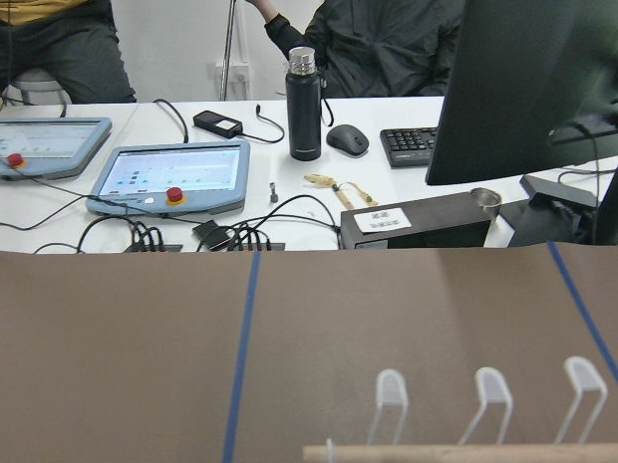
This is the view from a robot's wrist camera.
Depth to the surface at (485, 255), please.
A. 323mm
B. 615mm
B. 615mm
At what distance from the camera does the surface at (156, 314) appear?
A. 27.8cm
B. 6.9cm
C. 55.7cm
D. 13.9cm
C. 55.7cm
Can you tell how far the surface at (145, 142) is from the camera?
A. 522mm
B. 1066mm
B. 1066mm
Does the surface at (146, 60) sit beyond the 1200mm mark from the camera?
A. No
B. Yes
B. Yes
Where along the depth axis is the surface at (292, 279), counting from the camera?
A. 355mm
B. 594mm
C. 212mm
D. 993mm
B. 594mm
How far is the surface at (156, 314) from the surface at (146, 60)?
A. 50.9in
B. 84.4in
B. 84.4in
